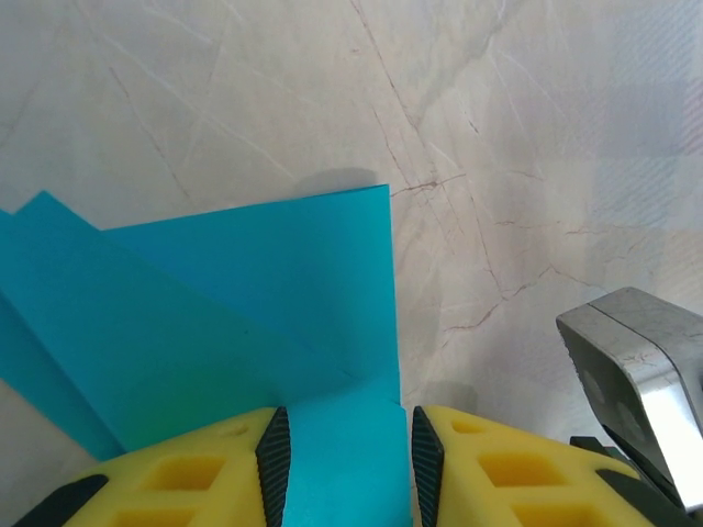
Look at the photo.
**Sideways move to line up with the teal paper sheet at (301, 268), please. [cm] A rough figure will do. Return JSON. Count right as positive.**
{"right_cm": -1}

